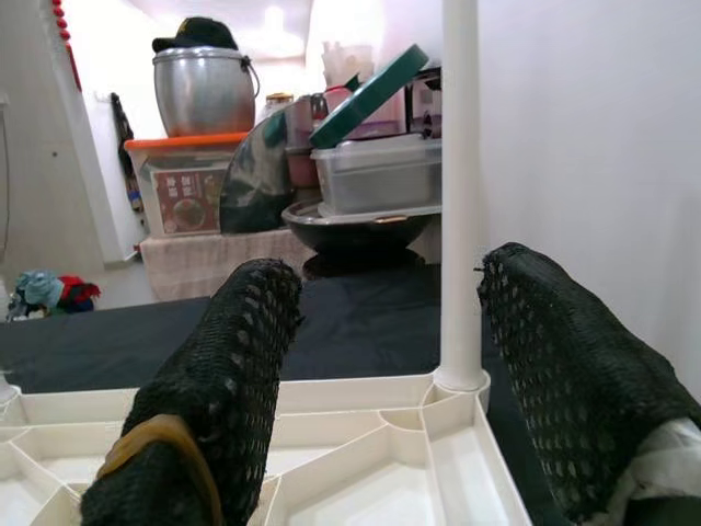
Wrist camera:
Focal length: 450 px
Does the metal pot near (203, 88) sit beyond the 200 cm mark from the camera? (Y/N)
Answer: N.
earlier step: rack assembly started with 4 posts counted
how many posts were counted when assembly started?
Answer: 4 posts
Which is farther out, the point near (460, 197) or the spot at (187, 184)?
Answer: The spot at (187, 184).
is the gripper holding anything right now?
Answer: no, nothing between the fingers
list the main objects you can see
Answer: silver pot, cap, plastic containers, wok, white rack, clothes
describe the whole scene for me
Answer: Two black mesh-covered gripper fingers reach over a white plastic rack with an upright post. Behind it is a black surface, then a cluttered area with a lidded silver pot, plastic containers and a dark wok. Some clothes are piled at the left, and there's a plain white wall on the right.
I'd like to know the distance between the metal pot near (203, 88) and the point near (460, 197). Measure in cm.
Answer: 95.9 cm.
